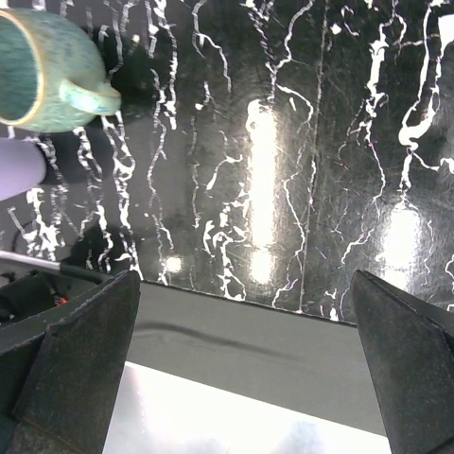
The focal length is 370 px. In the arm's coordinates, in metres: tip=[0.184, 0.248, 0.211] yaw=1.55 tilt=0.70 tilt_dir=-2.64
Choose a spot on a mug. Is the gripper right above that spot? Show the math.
Mug: pixel (38, 51)
Where the gripper would land: (335, 194)
Offset right in the picture ≈ -0.225 m
Offset up in the picture ≈ 0.119 m
Picture right, in the arm's axes = (cos(yaw), sin(yaw)) = (cos(1.55), sin(1.55)) = (0.021, 1.000)
Picture up, in the arm's axes = (-sin(yaw), cos(yaw)) = (-1.000, 0.021)
Move = offset right × picture right + offset up × picture up = -0.225 × (0.021, 1.000) + 0.119 × (-1.000, 0.021) = (-0.124, -0.223) m
Target = tip + move = (0.184, 0.248) + (-0.124, -0.223) = (0.060, 0.025) m
Length of the move = √((-0.124)² + (-0.223)²) = 0.255 m
Lined up (within 0.02 m)? 0.255 ≥ 0.02, so no
